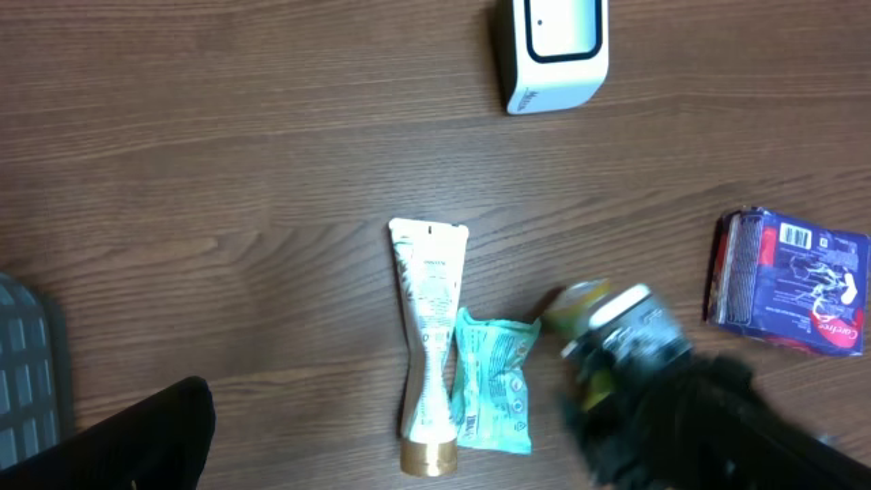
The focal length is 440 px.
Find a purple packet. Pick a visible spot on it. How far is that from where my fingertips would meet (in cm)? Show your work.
Where the fingertips would meet: at (433, 402), depth ≈ 9.5 cm
Purple packet: at (787, 298), depth ≈ 40.9 cm
Ahead = object depth − fingertip depth = 40.9 − 9.5 = 31.4 cm
Right of the fingertips ≈ 32.8 cm
Down from the fingertips ≈ 1.5 cm
Straight-line distance = √(ahead² + right² + down²) = √(31.4² + 32.8² + 1.5²) = 45.4 cm
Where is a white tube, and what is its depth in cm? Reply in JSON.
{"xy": [428, 242], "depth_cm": 39.0}
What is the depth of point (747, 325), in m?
0.409
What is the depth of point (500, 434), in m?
0.392
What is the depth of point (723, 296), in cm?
43.8
